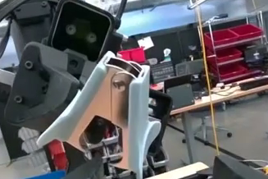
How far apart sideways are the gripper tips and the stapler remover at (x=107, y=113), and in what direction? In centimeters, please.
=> Something like 2.1 centimeters to the left.
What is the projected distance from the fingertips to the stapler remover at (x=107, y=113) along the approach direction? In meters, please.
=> 0.013 meters in the pointing direction.
